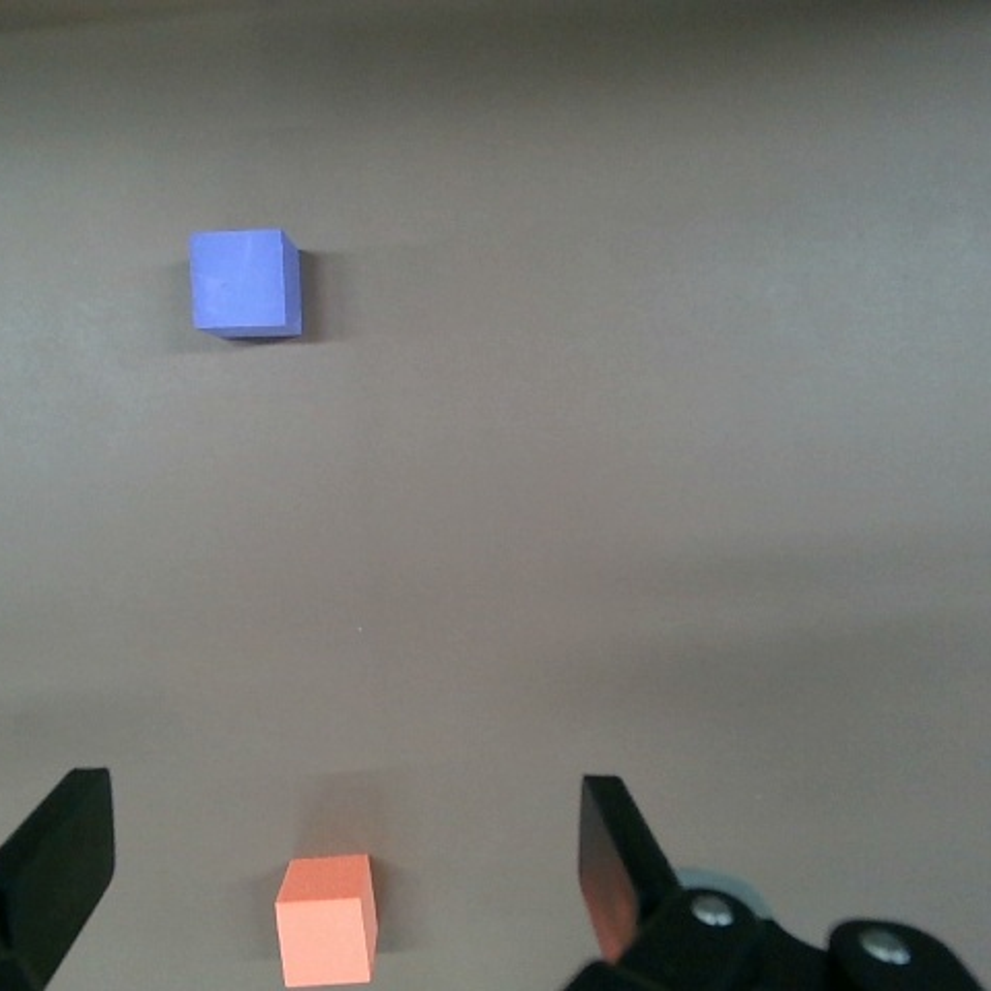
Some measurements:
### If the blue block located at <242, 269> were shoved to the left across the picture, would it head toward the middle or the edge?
the edge

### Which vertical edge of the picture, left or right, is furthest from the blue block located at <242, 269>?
right

